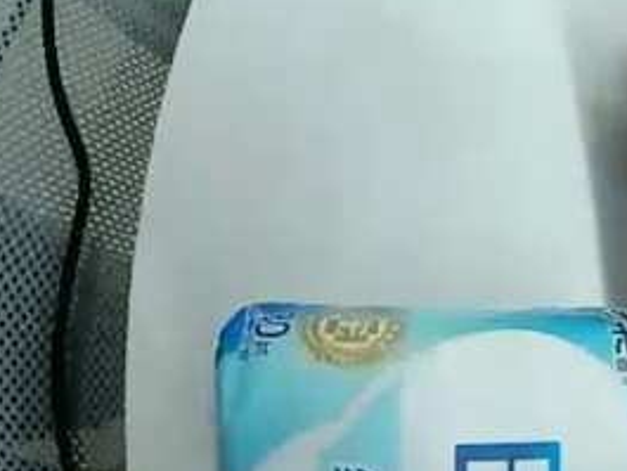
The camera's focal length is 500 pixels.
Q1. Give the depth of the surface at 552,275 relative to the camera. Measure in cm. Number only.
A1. 13.0

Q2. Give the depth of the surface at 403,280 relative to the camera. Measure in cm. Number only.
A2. 13.7

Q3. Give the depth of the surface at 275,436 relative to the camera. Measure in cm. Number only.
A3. 7.6

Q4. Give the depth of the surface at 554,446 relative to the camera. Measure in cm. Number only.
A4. 6.5

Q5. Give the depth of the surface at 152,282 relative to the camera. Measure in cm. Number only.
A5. 15.1

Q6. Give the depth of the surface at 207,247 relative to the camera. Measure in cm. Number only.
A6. 15.1

